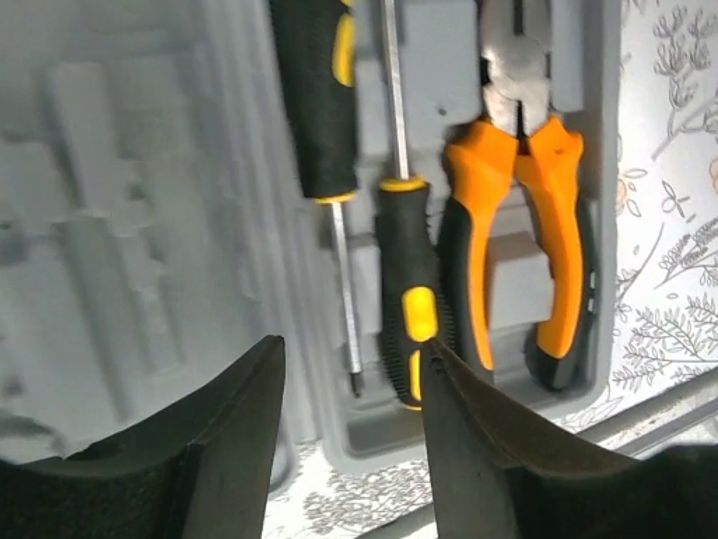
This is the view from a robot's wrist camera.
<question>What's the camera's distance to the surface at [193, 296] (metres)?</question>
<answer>0.185</answer>
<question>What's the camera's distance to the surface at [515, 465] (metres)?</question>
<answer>0.067</answer>
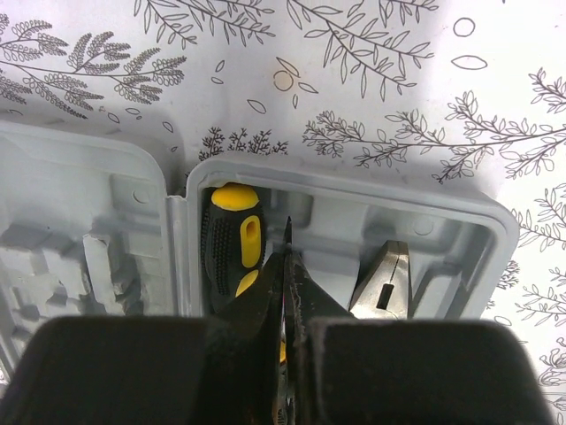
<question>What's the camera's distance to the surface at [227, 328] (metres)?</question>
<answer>0.034</answer>
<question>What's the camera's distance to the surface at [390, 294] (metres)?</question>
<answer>0.148</answer>
